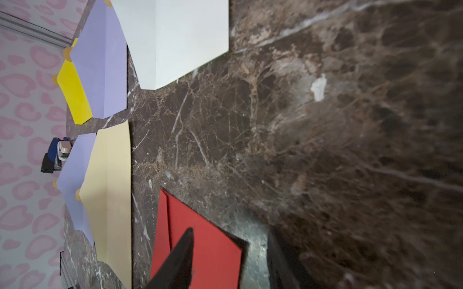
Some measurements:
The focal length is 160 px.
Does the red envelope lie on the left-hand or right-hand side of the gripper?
left
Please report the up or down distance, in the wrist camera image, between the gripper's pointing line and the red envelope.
down 0.037 m
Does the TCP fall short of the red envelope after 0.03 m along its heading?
no
